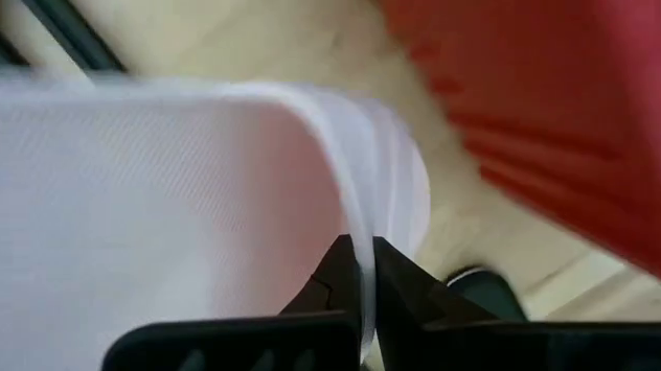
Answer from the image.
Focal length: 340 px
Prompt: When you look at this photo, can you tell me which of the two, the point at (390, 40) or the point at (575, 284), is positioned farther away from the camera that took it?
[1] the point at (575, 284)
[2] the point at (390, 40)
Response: [1] the point at (575, 284)

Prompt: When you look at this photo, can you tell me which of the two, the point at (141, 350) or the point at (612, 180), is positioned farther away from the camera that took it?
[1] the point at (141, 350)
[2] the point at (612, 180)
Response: [2] the point at (612, 180)

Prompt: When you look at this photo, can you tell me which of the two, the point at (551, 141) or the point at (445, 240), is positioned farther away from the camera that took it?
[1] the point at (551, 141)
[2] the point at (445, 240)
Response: [2] the point at (445, 240)

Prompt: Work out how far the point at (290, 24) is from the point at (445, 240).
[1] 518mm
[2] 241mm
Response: [2] 241mm

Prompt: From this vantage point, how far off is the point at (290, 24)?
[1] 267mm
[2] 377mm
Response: [1] 267mm

